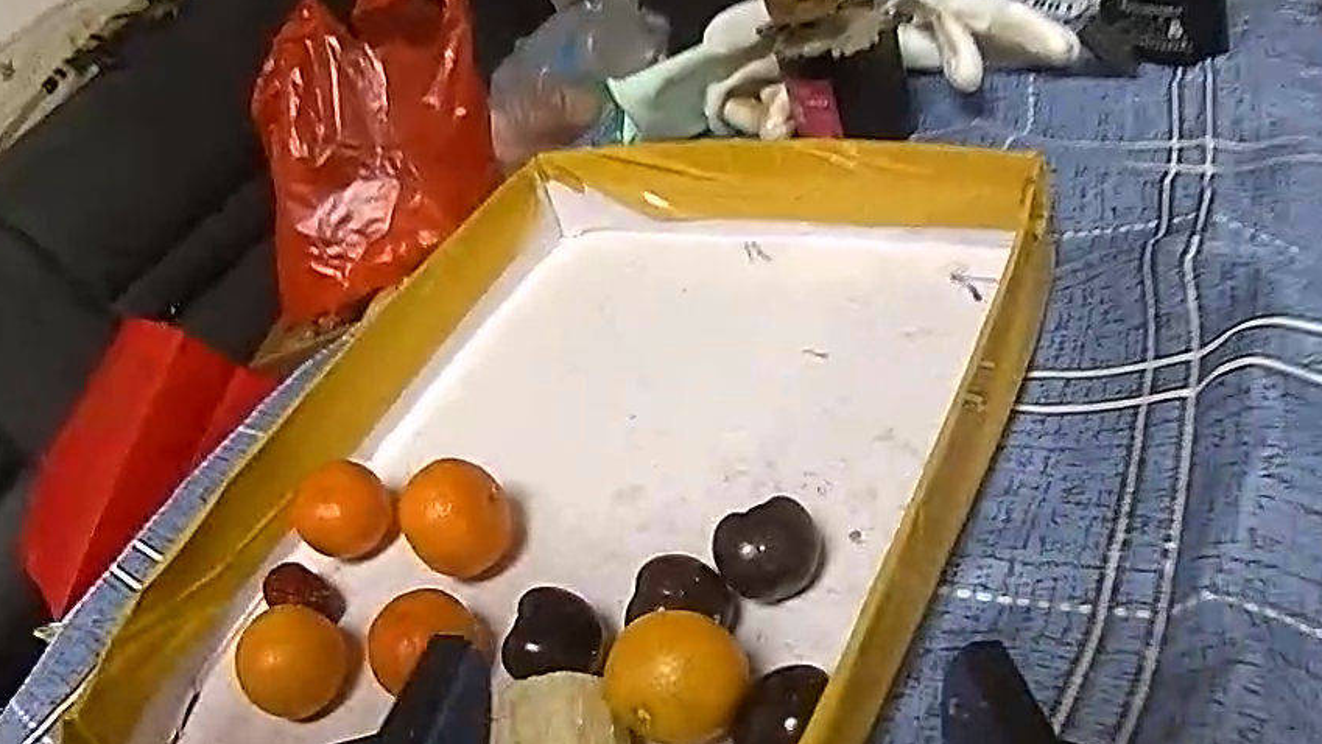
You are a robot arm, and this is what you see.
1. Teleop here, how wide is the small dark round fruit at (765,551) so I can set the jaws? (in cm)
2.8cm
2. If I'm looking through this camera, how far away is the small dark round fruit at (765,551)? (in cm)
24.9cm
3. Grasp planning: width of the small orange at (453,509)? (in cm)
3.9cm
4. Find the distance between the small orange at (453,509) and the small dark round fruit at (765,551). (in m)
0.098m
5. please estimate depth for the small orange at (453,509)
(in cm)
28.2cm
